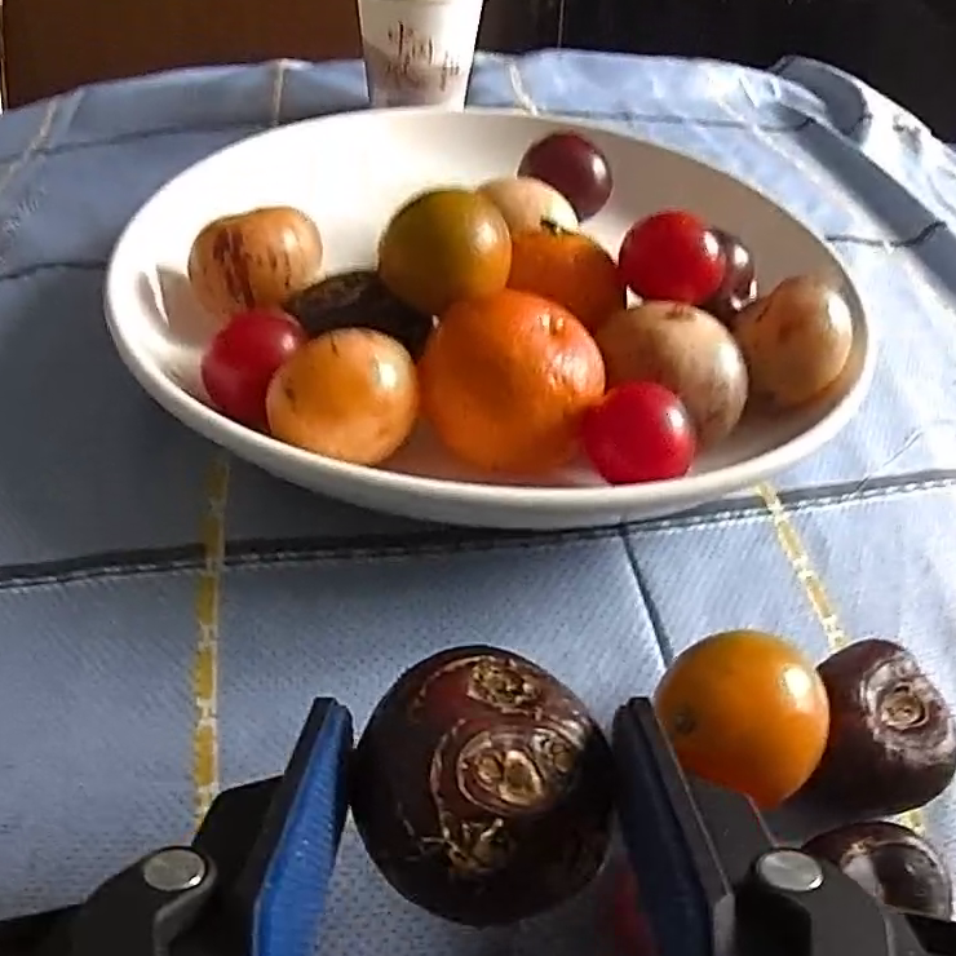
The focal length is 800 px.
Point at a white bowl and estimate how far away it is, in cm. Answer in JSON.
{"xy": [350, 167], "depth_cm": 31.9}
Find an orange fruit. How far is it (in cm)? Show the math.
Pixel: (508, 371)
Opposite edges: (428, 343), (582, 417)
Span in pixels = √((582 − 428)² + (417 − 343)²) = 171 px
True span ≈ 4.2 cm
Depth = focal length × true span ÷ span in pixels = 800 × 4.2 ÷ 171 = 19.6 cm
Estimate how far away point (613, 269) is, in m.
0.226
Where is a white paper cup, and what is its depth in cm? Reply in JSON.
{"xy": [415, 21], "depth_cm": 35.6}
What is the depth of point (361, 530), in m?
0.208
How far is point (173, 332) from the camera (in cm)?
23.0
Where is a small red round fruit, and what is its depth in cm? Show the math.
Pixel: (637, 429)
Opposite edges: (588, 455), (688, 415)
Span in pixels = √((688 − 588)² + (455 − 415)²) = 108 px
True span ≈ 2.6 cm
Depth = focal length × true span ÷ span in pixels = 800 × 2.6 ÷ 108 = 19.3 cm
